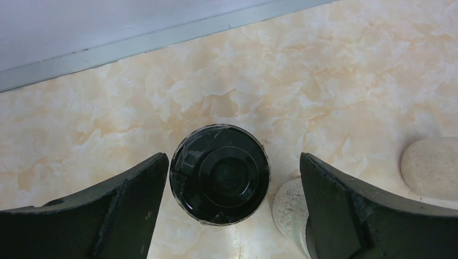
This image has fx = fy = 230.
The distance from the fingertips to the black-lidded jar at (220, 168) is 29 millimetres.
